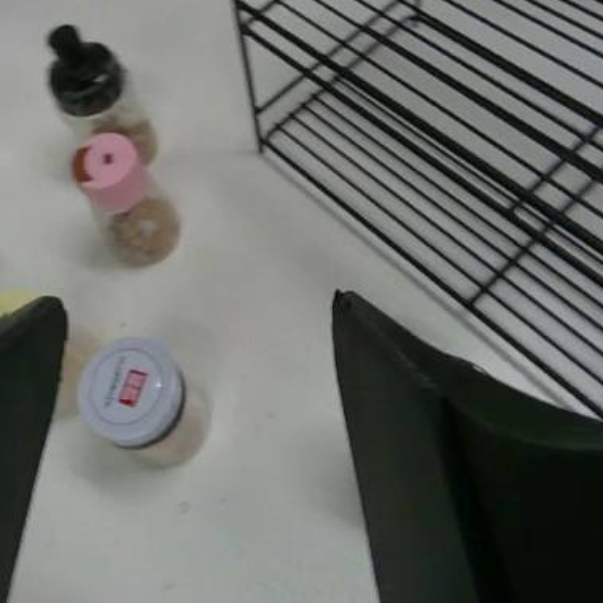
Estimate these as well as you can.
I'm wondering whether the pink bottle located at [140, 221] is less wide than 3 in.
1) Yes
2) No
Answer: 1) Yes
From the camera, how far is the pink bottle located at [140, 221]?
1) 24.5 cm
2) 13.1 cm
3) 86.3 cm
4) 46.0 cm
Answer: 4) 46.0 cm
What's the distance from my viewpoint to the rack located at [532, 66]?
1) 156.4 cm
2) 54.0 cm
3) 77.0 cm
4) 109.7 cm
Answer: 2) 54.0 cm
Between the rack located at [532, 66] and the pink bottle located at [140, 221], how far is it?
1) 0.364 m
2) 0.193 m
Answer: 1) 0.364 m
